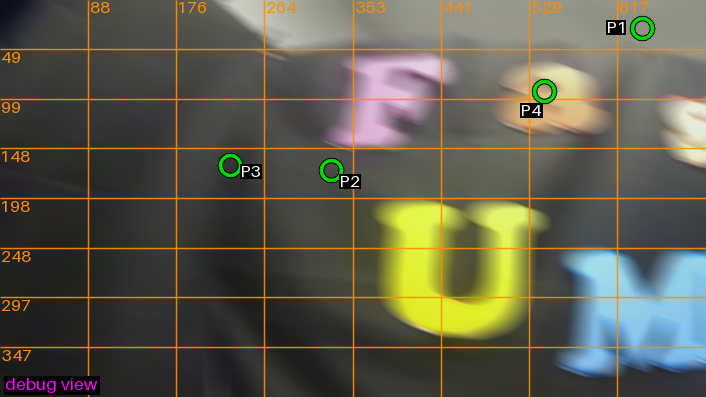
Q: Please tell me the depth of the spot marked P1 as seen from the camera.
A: 58.3 in
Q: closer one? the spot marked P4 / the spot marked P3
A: The spot marked P4
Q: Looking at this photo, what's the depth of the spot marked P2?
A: 35.6 in
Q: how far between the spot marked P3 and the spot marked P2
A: 12.9 in
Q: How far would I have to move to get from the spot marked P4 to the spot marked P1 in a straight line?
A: 58.1 in
